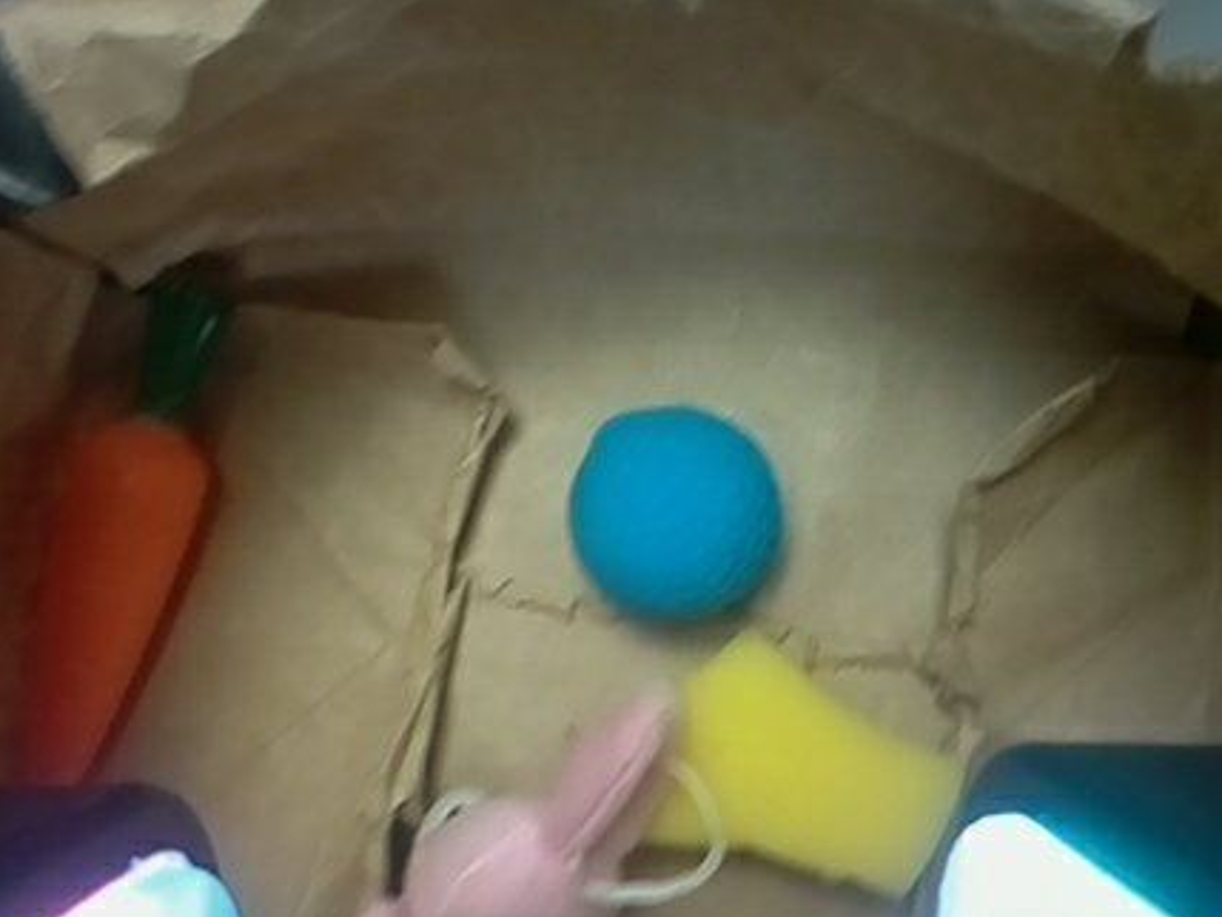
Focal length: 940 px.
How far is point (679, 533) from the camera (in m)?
0.17
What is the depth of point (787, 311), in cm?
20.5
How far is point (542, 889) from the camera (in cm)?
15.8
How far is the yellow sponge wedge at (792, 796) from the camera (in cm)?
16.8
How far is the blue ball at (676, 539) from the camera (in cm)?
17.8
